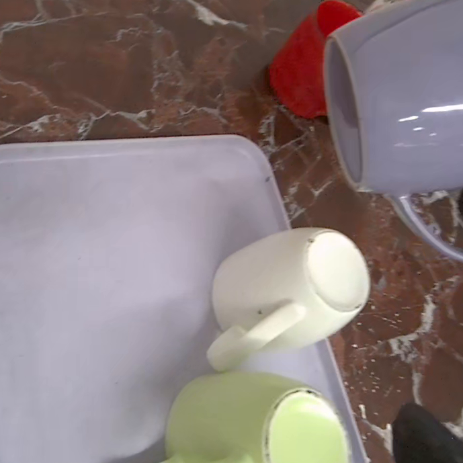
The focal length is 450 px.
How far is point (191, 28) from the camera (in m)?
0.486
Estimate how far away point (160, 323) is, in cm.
34.3
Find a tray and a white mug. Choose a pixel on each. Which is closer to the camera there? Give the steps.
Tray: at (105, 228), depth ≈ 35.5 cm
White mug: at (293, 284), depth ≈ 29.3 cm
Depths: 29.3 < 35.5
Closer: white mug
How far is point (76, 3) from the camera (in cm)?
43.6
